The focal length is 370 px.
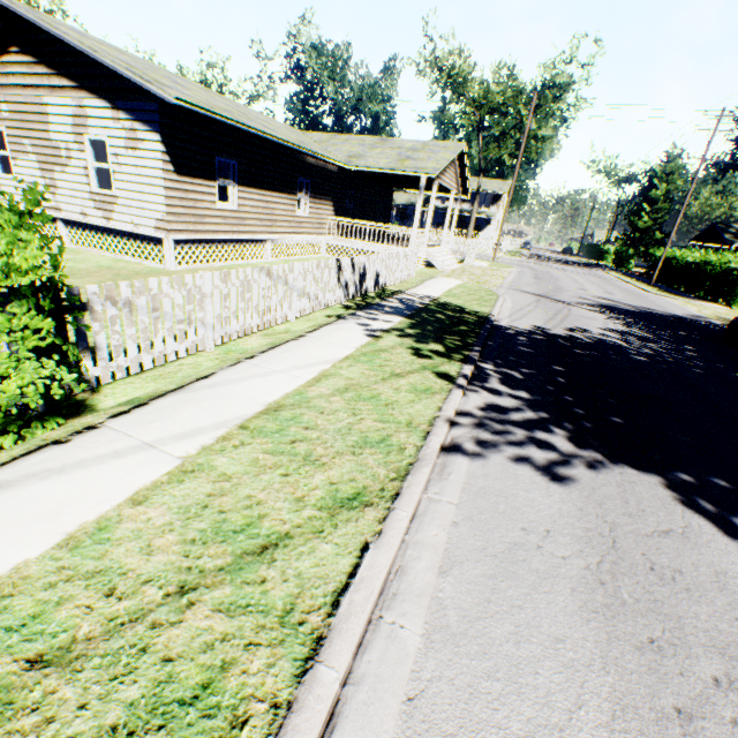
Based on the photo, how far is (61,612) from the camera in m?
2.14

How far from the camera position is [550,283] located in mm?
22734

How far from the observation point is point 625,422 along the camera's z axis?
225 inches

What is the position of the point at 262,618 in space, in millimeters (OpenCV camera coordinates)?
(-650, 1522, 2250)

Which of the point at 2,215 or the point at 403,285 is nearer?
the point at 2,215

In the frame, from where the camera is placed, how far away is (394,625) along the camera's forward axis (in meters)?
2.43

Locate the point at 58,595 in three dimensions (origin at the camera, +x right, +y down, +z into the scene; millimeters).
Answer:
(-1870, 1364, 2221)

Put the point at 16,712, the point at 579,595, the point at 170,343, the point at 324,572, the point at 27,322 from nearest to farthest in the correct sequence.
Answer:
the point at 16,712 < the point at 324,572 < the point at 579,595 < the point at 27,322 < the point at 170,343

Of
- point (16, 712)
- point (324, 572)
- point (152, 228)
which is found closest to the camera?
point (16, 712)

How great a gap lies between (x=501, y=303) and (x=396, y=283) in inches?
162

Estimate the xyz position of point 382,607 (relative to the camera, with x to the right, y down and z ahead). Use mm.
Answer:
(91, 1638, 2539)

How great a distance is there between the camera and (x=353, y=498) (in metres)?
3.29

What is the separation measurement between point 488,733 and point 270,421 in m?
3.20

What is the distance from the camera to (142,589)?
2316 millimetres

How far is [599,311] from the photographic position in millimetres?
15055

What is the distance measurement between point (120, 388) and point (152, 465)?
6.34 ft

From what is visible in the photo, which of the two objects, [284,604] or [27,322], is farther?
[27,322]

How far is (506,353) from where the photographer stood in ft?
27.2

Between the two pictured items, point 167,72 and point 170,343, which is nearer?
point 170,343

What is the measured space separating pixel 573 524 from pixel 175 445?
3938 mm

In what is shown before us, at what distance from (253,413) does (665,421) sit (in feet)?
20.9

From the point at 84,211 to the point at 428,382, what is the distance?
529 inches

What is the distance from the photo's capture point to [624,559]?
3188mm
